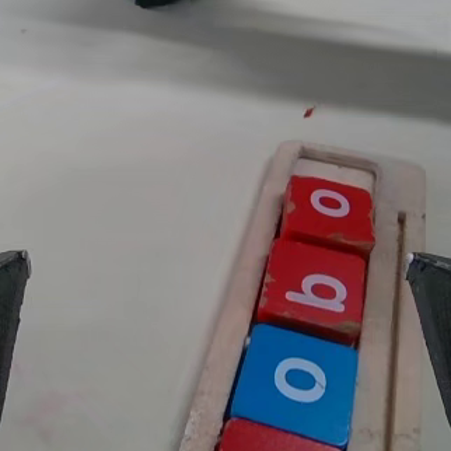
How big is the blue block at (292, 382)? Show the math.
True span ≈ 3.0 cm
Opposite edges: (242, 368), (353, 399)
Apparent span = sqrt((353 - 242)^2 + (399 - 368)^2) = 115 px
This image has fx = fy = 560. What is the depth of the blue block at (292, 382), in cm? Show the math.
Distance from the camera = focal length * true span / apparent span = 560 * 3.0 / 115 = 14.6 cm
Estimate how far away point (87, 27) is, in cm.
32.9
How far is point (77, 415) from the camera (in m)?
0.158
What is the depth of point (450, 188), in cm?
22.3
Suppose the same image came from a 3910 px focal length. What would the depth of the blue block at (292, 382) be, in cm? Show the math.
Distance from the camera = focal length * true span / apparent span = 3910 * 3.0 / 115 = 102.0 cm
